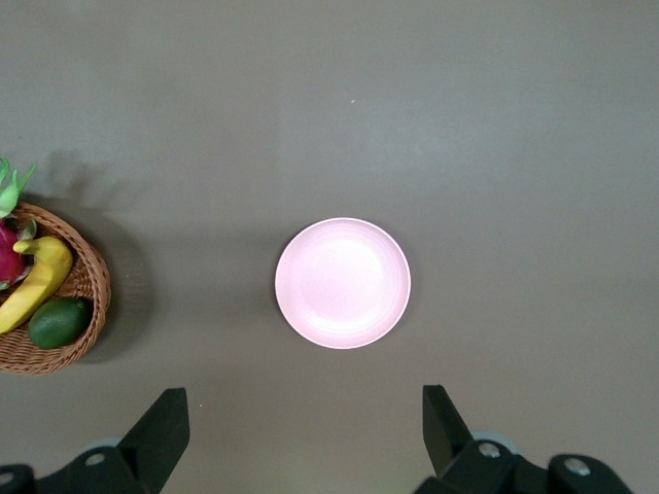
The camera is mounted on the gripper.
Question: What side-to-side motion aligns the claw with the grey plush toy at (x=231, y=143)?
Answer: not in frame

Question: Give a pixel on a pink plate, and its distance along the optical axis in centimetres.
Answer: (x=343, y=283), 59.2 cm

